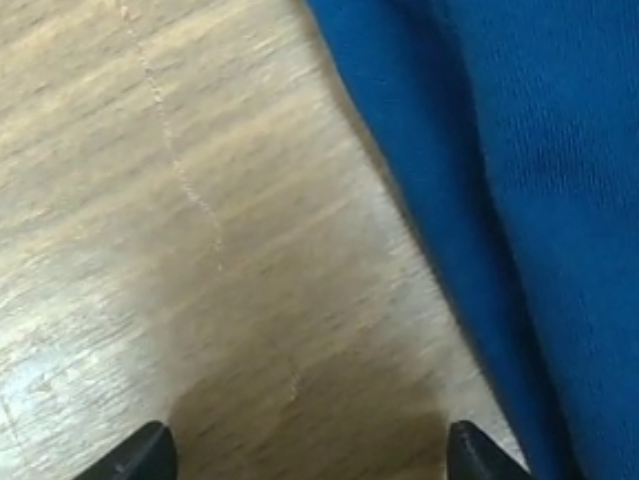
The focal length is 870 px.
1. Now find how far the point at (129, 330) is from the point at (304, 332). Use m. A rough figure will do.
0.03 m
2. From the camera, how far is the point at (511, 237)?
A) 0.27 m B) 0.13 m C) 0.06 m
B
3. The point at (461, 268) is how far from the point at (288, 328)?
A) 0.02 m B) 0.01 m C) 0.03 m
C
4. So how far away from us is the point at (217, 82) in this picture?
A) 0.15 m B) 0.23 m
A
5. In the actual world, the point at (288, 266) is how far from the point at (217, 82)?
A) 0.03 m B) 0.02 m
A
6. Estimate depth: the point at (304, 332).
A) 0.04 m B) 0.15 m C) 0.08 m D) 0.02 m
B
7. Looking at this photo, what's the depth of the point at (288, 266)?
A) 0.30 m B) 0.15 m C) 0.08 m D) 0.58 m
B
